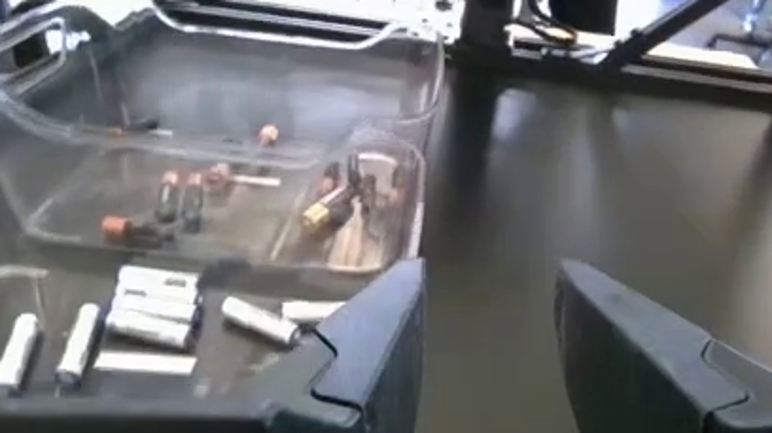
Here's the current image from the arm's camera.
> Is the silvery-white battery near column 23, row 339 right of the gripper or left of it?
left
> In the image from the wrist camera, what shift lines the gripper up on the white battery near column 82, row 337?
left by 17.9 centimetres / down by 11.2 centimetres
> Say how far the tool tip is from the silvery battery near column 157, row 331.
24.2 centimetres
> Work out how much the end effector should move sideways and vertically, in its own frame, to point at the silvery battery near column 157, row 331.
left by 14.5 centimetres / down by 11.3 centimetres
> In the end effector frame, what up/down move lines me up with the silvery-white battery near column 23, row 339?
down by 11.2 centimetres
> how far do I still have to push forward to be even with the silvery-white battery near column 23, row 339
15.0 centimetres
